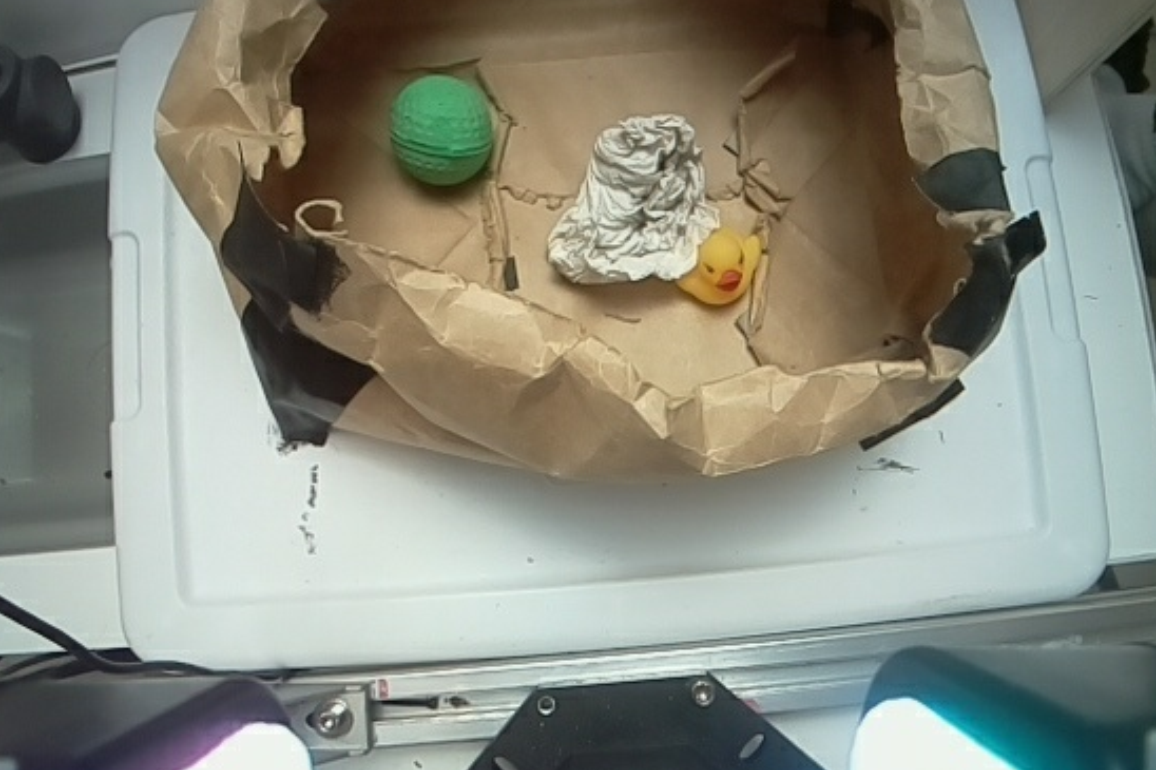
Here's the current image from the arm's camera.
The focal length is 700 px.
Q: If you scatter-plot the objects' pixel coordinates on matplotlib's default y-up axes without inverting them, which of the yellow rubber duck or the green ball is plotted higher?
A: the yellow rubber duck
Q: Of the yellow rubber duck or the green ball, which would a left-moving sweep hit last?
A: the green ball
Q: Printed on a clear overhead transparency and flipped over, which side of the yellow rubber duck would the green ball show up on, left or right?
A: right
